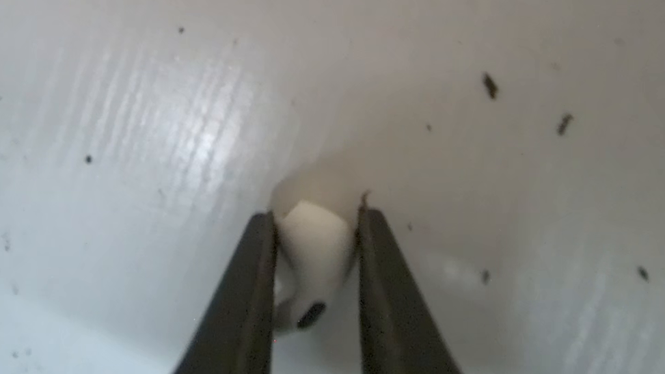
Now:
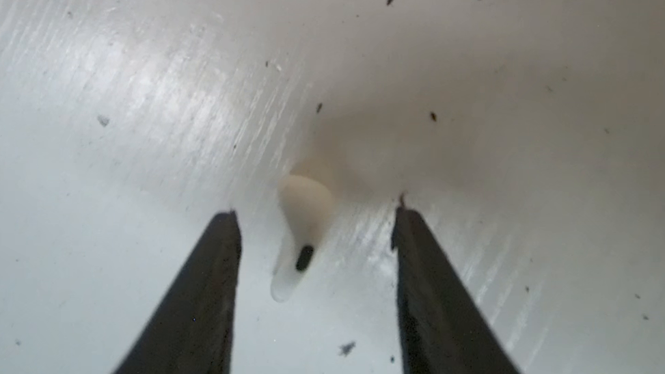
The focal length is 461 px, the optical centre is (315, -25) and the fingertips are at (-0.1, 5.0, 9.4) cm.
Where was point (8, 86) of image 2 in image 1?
[94, 285]
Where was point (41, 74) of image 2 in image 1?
[131, 270]
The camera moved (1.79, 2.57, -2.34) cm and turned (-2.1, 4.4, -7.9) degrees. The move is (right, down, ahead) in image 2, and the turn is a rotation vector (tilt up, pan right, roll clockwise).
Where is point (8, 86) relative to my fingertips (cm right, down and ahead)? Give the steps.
Match in image 1: (94, 285)
Lens distortion: small
Corrected for the turn = (94, 285) rotated by (2.1, -4.4, 7.9) degrees = (13, 238)
Shift in y = 238 - 86 = 152 px
Pixels from centre = 238 - (-25) = 263 px
Depth = (focal length × move down - pixels from centre × move ahead) / shift = (461 × 2.57 - 263 × (-2.34)) / 152 = (1184.77 - (-615.42)) / 152 = 1800.19 / 152 = 11.8 cm
Right of the camera = (x - centre x) × depth / focal length = (8 - 315) × 11.8 / 461 = -7.9 cm
Down from the camera = (y - centre y) × depth / focal length = (86 - (-25)) × 11.8 / 461 = 2.8 cm
Offset = (right, down, depth) - fingertips = (-7.9, 2.8, 11.8) - (-0.1, 5.0, 9.4) = (-7.8, -2.2, 2.4) cm
Between the fingers? no
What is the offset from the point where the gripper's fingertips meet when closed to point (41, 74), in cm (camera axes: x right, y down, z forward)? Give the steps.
Match in image 1: (131, 270)
Lens distortion: small
Corrected for the turn = (131, 270) rotated by (2.1, -4.4, 7.9) degrees = (54, 227)
Shift in y = 227 - 74 = 153 px
Pixels from centre = 227 - (-25) = 252 px
Depth = (focal length × move down - pixels from centre × move ahead) / shift = (461 × 2.57 - 252 × (-2.34)) / 153 = (1184.77 - (-589.68)) / 153 = 1774.45 / 153 = 11.6 cm
Right of the camera ≈ -6.9 cm
Down from the camera ≈ 2.3 cm
Offset = (right, down, depth) - fingertips = (-6.9, 2.3, 11.6) - (-0.1, 5.0, 9.4) = (-6.8, -2.7, 2.2) cm
Between the fingers? no
